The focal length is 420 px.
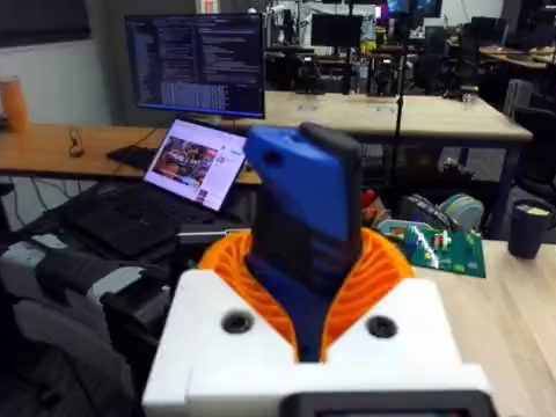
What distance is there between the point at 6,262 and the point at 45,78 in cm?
280.3

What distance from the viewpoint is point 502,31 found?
4953 millimetres

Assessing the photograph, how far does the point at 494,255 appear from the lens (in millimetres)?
816

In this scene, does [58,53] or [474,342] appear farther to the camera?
[58,53]

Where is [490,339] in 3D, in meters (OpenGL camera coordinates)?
(0.313, -0.194, -0.610)

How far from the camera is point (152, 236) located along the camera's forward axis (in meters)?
0.963

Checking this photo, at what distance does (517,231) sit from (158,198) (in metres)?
0.861

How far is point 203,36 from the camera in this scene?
1890 mm

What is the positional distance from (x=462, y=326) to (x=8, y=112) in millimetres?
2477

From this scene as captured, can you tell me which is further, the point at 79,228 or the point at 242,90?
the point at 242,90

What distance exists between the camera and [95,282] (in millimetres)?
414

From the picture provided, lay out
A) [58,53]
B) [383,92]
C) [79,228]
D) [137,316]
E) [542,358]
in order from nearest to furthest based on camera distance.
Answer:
[137,316]
[542,358]
[79,228]
[58,53]
[383,92]

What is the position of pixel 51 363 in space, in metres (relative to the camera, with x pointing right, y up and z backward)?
(-0.879, -0.602, -1.704)

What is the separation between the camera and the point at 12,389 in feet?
5.202

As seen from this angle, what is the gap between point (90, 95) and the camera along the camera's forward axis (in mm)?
3309

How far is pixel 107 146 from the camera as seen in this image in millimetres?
2054

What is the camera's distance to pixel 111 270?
16.98 inches

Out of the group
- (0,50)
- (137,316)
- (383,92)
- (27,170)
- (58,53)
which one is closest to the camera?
(137,316)

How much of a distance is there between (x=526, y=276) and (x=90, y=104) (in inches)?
130.49

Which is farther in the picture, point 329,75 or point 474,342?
point 329,75

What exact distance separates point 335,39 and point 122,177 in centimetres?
303.5

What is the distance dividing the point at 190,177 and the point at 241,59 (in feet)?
2.975

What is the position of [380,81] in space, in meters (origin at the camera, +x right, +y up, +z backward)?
(0.935, 1.159, -3.804)
